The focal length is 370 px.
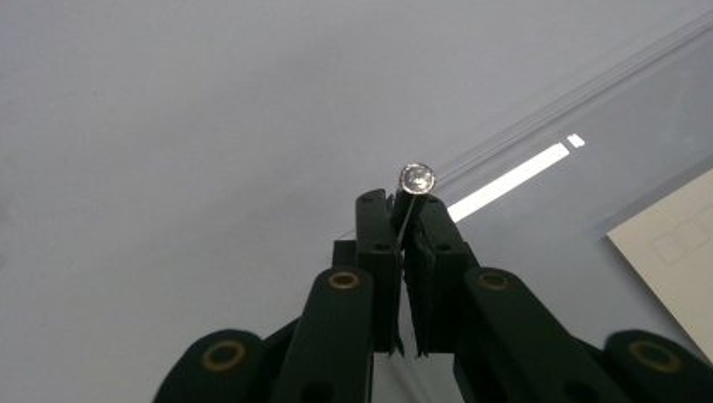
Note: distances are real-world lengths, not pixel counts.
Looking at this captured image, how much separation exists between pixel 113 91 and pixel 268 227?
9.7cm

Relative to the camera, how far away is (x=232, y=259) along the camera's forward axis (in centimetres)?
13.3

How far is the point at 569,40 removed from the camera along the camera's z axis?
165 mm

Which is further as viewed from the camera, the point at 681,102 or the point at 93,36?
the point at 93,36

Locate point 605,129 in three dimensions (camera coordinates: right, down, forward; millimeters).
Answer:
(100, -29, 148)

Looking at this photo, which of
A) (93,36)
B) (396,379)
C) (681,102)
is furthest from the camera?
(93,36)

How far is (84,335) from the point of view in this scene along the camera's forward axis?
0.12 m

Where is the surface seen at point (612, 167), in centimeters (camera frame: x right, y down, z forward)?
(9.8, -1.3, 14.1)

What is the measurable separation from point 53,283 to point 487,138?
0.557 feet

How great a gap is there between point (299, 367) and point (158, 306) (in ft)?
0.32

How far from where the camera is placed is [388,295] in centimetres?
7.9

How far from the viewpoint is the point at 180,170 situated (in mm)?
147

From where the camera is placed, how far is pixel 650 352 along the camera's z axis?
2.20 inches

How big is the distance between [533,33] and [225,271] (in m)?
0.17

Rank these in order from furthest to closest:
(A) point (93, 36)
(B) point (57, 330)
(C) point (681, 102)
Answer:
(A) point (93, 36) > (C) point (681, 102) > (B) point (57, 330)

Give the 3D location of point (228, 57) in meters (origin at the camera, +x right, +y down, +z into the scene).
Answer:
(-0.058, -0.065, 0.167)

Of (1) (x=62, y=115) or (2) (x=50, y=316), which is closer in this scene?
(2) (x=50, y=316)

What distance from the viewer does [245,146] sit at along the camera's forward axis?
5.91 inches

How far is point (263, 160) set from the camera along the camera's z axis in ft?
0.48

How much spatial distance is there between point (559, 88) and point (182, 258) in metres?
0.17

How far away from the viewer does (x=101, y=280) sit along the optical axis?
0.13 meters

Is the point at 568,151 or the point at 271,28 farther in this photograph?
the point at 271,28

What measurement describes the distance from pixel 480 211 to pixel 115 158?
14.5 centimetres
